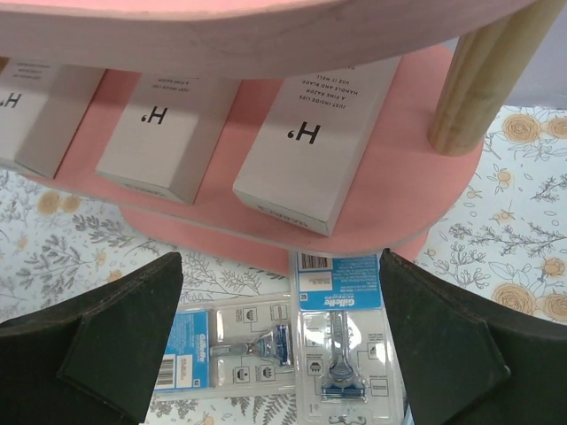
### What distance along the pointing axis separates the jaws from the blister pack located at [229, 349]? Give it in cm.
About 4.8 centimeters

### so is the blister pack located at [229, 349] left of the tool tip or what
Yes

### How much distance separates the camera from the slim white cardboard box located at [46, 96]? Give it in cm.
About 24.8 centimeters

